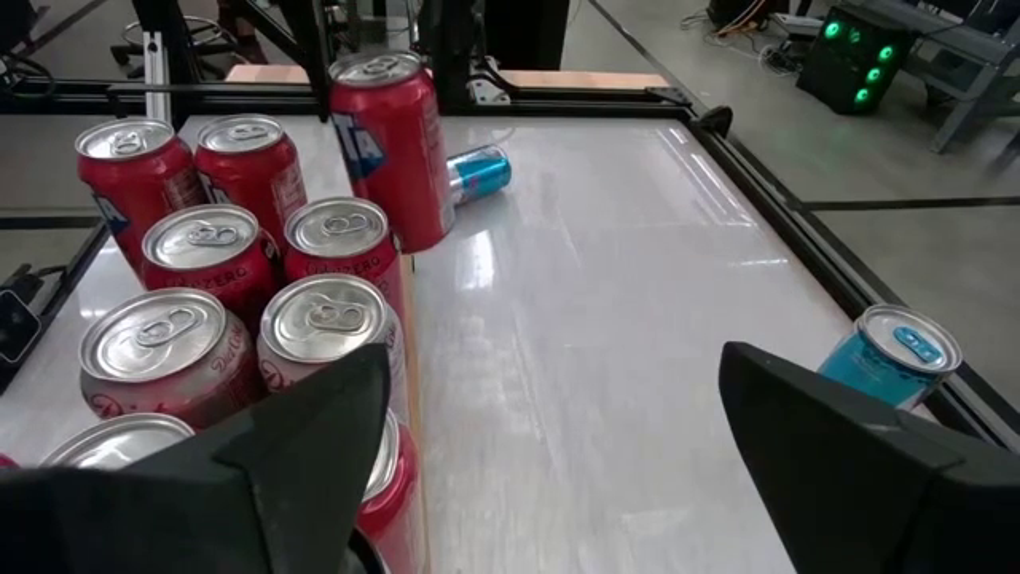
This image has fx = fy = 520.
If someone said the cylindrical blue-tabbed aluminium can at <898, 356> is to the right of the red can at <384, 109> in this photo, would they be right?
A: yes
B: no
A
With y measured downward from the top of the image, whose center has the lower y number, the red can at <384, 109> or the cylindrical blue-tabbed aluminium can at <898, 356>?
A: the cylindrical blue-tabbed aluminium can
B: the red can
B
If this photo were flipped top to bottom, would the red can at <384, 109> appear to the right or left of the cylindrical blue-tabbed aluminium can at <898, 356>?
A: left
B: right
A
